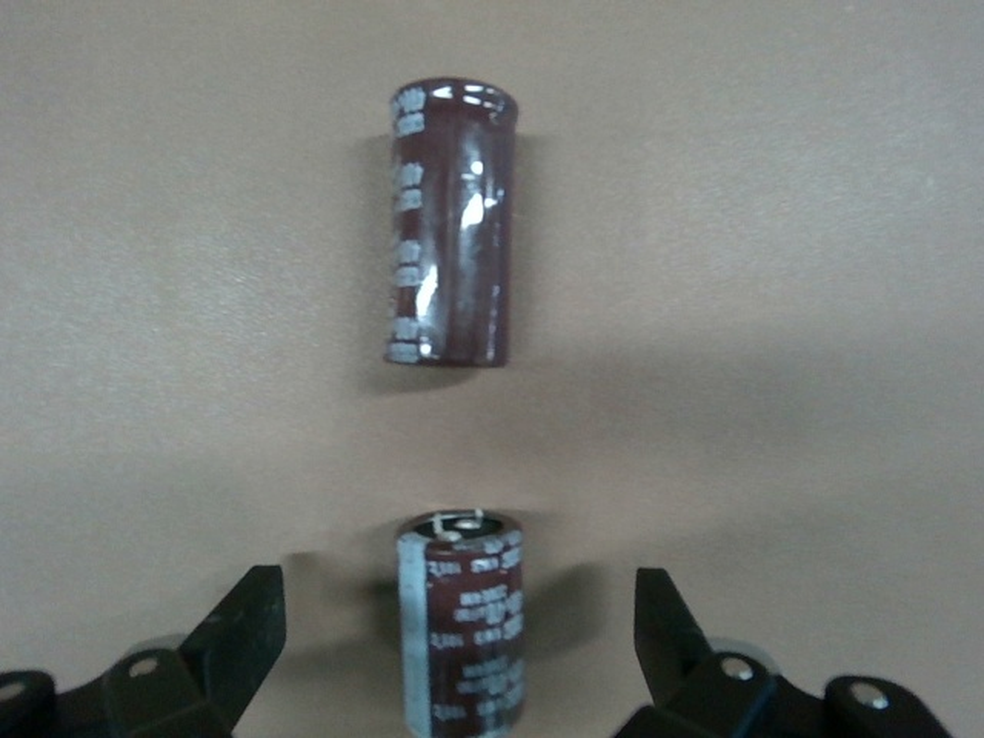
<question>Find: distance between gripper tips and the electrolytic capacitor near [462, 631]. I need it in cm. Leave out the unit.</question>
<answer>3.5</answer>
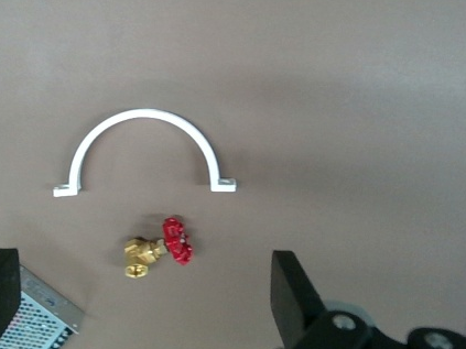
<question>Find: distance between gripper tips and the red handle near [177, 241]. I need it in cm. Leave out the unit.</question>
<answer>29.8</answer>
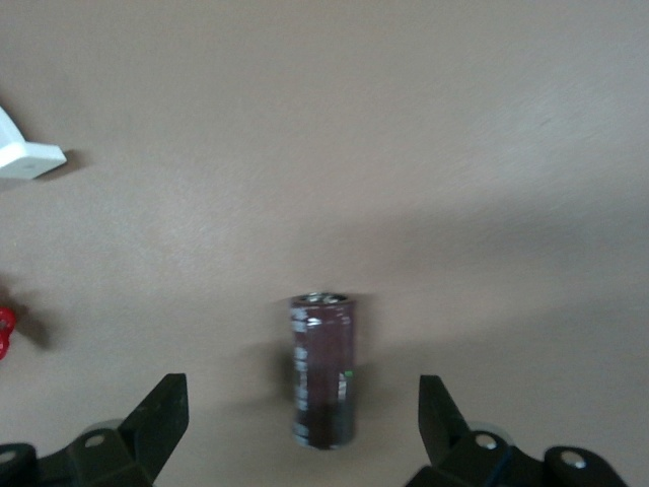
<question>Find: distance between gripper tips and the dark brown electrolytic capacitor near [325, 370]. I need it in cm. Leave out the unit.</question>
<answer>1.5</answer>
